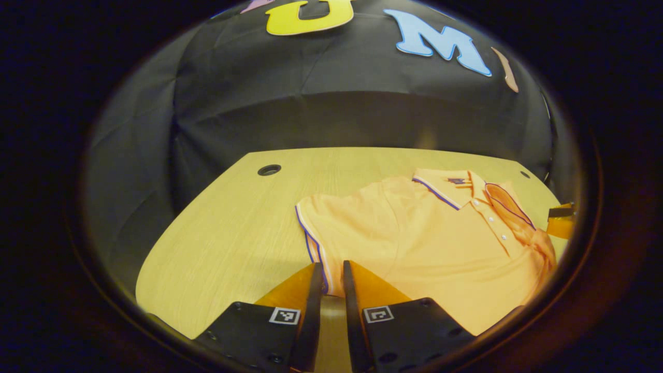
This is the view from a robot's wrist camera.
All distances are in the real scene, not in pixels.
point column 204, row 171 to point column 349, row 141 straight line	68.1 centimeters
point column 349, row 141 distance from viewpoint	47.7 centimeters
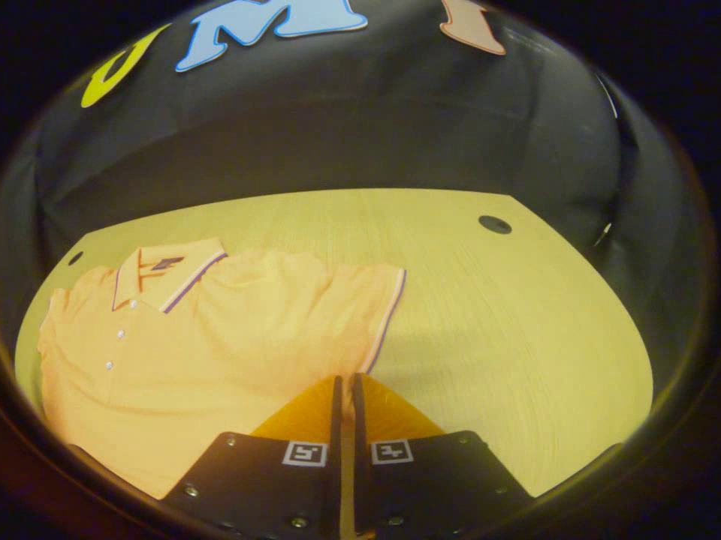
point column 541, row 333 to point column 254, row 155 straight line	47.3 centimeters
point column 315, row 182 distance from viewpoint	38.5 centimeters
